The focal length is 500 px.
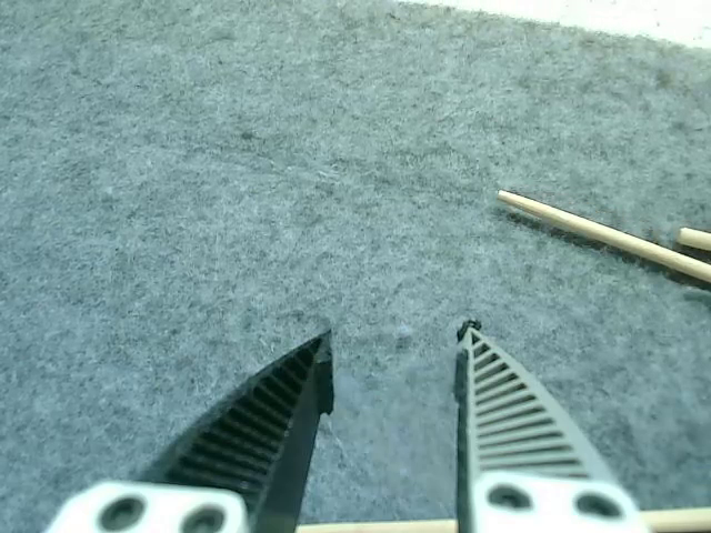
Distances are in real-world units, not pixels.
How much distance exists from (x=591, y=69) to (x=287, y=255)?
0.15 m

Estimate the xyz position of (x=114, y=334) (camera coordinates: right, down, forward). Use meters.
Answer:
(-0.087, 0.025, 0.183)

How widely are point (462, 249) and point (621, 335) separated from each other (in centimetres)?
5.9

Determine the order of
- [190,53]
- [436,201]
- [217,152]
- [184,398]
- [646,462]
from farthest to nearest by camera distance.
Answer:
[190,53] > [217,152] > [436,201] > [184,398] > [646,462]

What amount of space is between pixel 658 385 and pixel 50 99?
27.7 cm

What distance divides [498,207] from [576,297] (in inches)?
1.70

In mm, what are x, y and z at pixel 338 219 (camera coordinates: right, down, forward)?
(-6, -18, 194)

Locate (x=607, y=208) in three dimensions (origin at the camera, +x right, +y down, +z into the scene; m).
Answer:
(0.093, -0.021, 0.186)

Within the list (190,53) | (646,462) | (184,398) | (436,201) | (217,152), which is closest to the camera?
(646,462)

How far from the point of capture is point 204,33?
0.25 meters

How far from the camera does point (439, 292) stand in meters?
0.18

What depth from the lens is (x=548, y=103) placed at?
208mm

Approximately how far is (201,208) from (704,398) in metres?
0.19

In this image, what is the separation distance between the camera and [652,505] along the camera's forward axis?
145 mm

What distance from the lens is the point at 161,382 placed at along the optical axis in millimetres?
174

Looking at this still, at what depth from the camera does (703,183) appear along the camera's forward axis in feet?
0.61

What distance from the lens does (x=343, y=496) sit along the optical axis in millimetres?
154

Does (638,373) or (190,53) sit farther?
(190,53)

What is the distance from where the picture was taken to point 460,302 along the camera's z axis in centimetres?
17.5

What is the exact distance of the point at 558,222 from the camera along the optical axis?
0.18 metres

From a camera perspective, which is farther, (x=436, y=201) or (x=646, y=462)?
(x=436, y=201)

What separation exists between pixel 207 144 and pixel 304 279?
79 mm

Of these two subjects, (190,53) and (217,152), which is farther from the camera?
(190,53)
